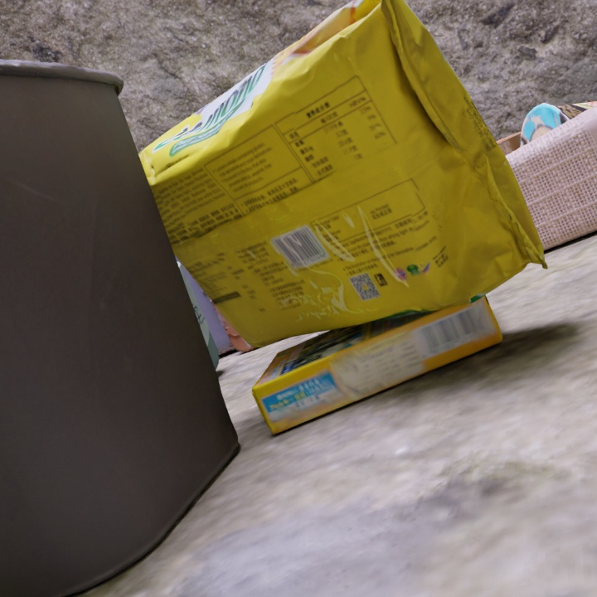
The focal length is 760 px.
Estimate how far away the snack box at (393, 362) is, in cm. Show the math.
Edges: (255, 401), (489, 305)
Real span ≈ 15.0 cm
Apparent span = sqrt((489 - 255)^2 + (401 - 305)^2) = 253 px
Distance = focal length * real span / apparent span = 760 * 15.0 / 253 = 45.1 cm
